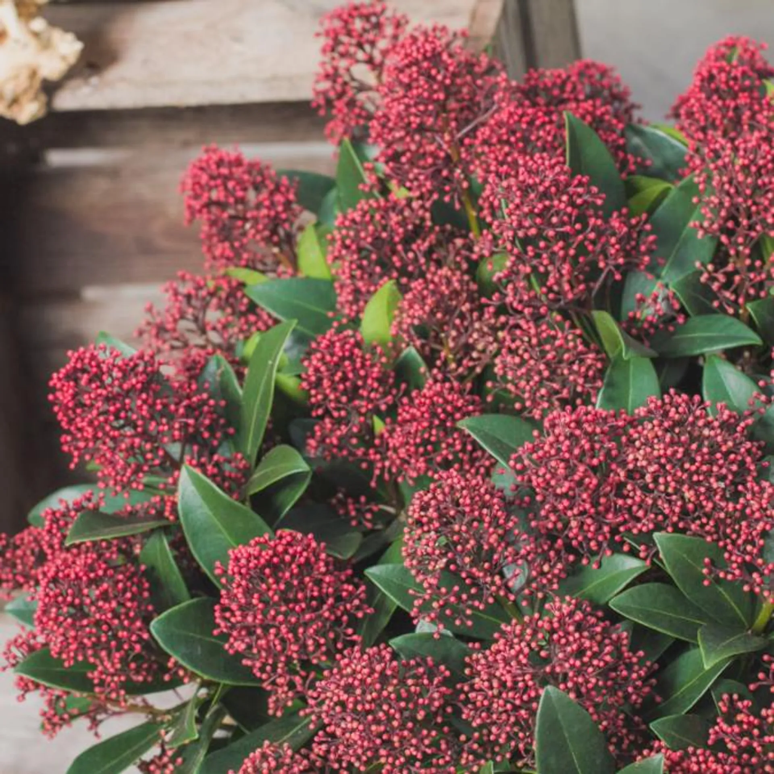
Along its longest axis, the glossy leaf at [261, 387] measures 3 inches.
